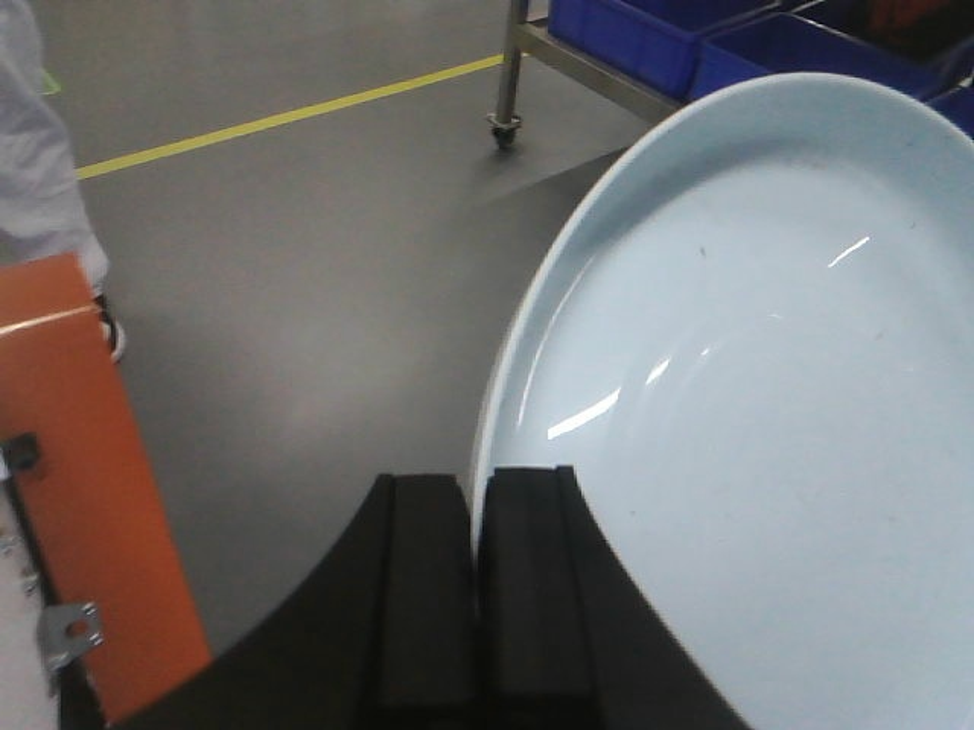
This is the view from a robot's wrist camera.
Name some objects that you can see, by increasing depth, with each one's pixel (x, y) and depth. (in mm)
- blue plastic crate: [776, 43], 1786 mm
- metal cart: [525, 34], 1964 mm

